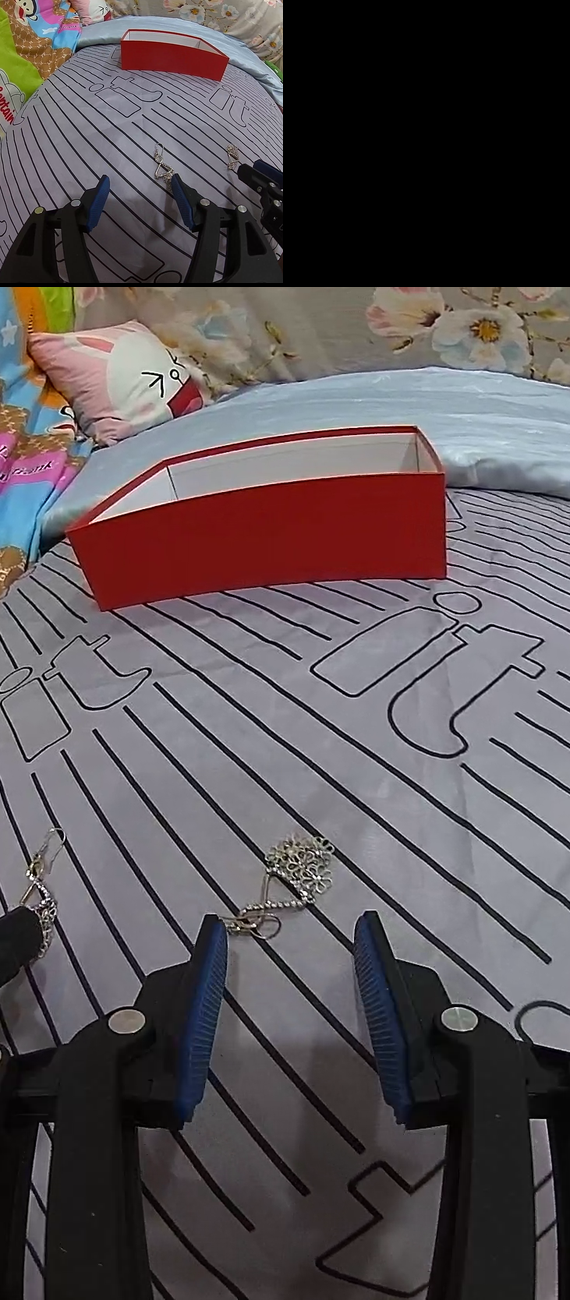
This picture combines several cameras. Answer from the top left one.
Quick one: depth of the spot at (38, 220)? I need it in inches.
From the viewpoint of this photo, the spot at (38, 220) is 2.0 inches away.
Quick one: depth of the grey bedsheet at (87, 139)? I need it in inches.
From the viewpoint of this photo, the grey bedsheet at (87, 139) is 5.9 inches away.
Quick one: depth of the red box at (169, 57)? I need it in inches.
From the viewpoint of this photo, the red box at (169, 57) is 8.6 inches away.
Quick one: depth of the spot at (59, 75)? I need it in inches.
From the viewpoint of this photo, the spot at (59, 75) is 9.3 inches away.
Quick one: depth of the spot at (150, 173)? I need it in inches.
From the viewpoint of this photo, the spot at (150, 173) is 5.1 inches away.
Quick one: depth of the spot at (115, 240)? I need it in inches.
From the viewpoint of this photo, the spot at (115, 240) is 3.6 inches away.
